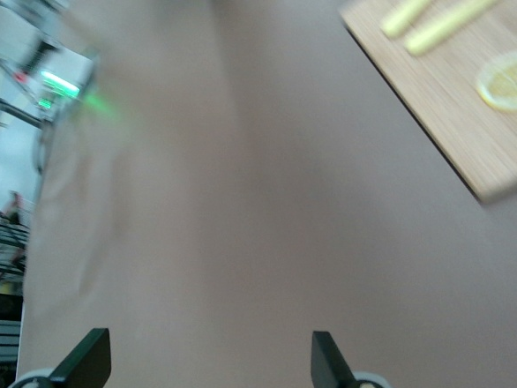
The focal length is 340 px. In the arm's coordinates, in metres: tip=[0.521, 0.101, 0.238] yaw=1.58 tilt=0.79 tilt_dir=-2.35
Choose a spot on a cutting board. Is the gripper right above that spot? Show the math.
Cutting board: pixel (446, 97)
Where the gripper would land: (363, 346)
Offset right in the image ≈ 0.132 m
Offset up in the image ≈ 0.246 m
Image right, in the arm's axes = (cos(yaw), sin(yaw)) = (cos(1.58), sin(1.58)) = (-0.009, 1.000)
Image up, in the arm's axes = (-sin(yaw), cos(yaw)) = (-1.000, -0.009)
Move = offset right × image right + offset up × image up = 0.132 × (-0.009, 1.000) + 0.246 × (-1.000, -0.009) = (-0.247, 0.130) m
Target = tip + move = (0.521, 0.101) + (-0.247, 0.130) = (0.274, 0.231) m
Length of the move = √((-0.247)² + 0.130²) = 0.279 m
Lined up (within 0.02 m)? 0.279 ≥ 0.02, so no
